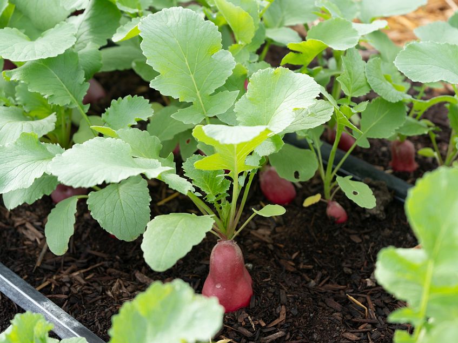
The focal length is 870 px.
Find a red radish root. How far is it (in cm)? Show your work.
Location: (228, 277)
Opposite edges: (223, 240), (233, 311)
Apparent span = √((233 - 223)² + (311 - 240)²) = 72 px
Actual span ≈ 5.6 cm
Distance from the camera = focal length · actual span / apparent span = 870 · 5.6 / 72 = 67.7 cm
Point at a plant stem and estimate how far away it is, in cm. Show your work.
Location: (244, 198)
Opposite edges: (234, 227), (253, 170)
Apparent span = √((253 - 234)² + (227 - 170)²) = 60 px
Actual span ≈ 4.8 cm
Distance from the camera = focal length · actual span / apparent span = 870 · 4.8 / 60 = 69.6 cm
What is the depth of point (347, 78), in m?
0.74
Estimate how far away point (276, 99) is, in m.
0.65
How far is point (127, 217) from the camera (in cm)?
67.0
